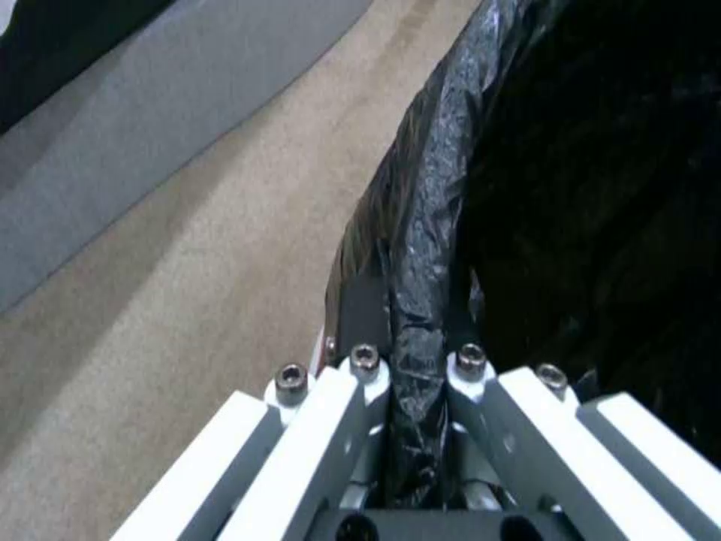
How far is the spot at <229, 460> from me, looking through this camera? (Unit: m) Around 0.067 m.
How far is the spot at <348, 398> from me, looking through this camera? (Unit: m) Around 0.077 m.
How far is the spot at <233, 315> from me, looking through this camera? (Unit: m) Around 0.481 m.
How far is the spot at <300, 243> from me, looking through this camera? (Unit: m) Around 0.542 m.
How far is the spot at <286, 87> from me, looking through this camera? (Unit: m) Around 0.687 m.
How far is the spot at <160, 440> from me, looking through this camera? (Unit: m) Around 0.404 m.
